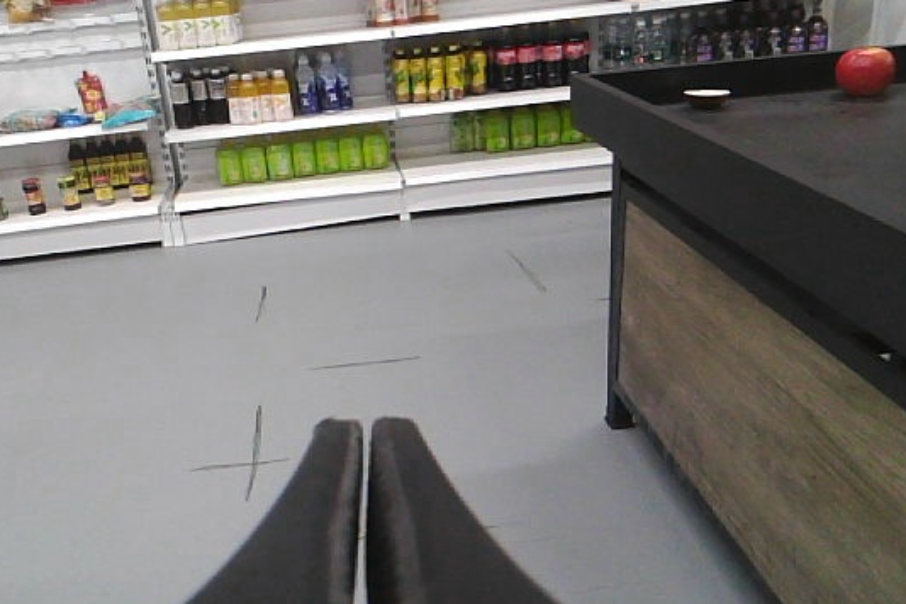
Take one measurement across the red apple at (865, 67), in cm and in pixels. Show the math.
True span ≈ 8.9 cm
Edge pixels: (865, 46), (865, 95)
Span in pixels = 95 - 46 = 49 px
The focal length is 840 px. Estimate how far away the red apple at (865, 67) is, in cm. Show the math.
Depth = focal length × true span / span in pixels = 840 × 8.9 / 49 = 152.6 cm
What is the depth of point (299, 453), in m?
1.835
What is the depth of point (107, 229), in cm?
321.8
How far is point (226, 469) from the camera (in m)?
1.805
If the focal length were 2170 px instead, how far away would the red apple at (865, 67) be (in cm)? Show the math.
Depth = focal length × true span / span in pixels = 2170 × 8.9 / 49 = 394.1 cm
